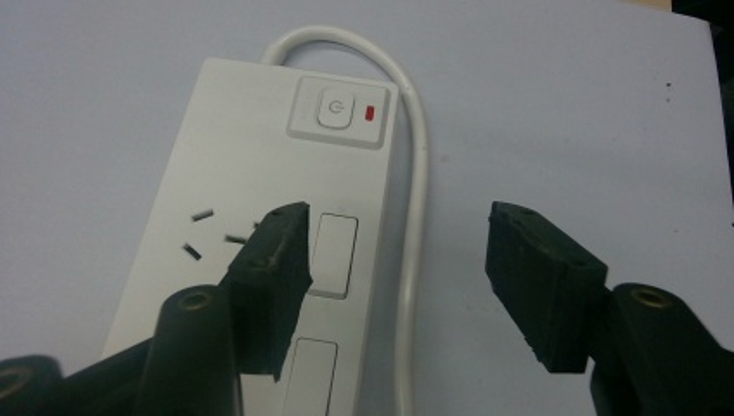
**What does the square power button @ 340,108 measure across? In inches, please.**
roughly 1.4 in

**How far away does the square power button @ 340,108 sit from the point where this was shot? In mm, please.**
roughly 149 mm

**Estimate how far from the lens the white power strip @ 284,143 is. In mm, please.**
roughly 146 mm

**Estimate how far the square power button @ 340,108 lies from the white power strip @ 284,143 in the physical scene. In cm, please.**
roughly 2.6 cm

